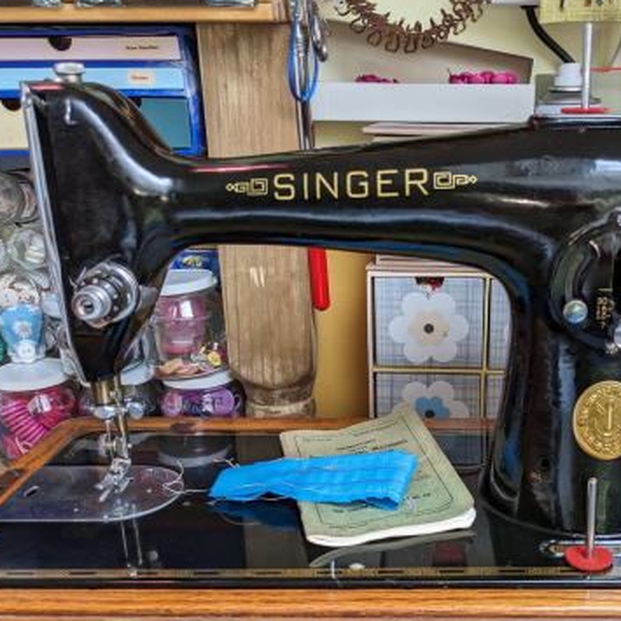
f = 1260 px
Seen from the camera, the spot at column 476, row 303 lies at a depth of 0.889 m.
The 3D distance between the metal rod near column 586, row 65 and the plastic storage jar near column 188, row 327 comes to 0.418 m.
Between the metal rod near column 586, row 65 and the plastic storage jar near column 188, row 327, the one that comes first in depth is the metal rod.
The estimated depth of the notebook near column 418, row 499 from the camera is 0.614 m.
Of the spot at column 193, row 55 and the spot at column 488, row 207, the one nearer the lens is the spot at column 488, row 207.
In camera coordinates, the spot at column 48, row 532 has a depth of 0.589 m.
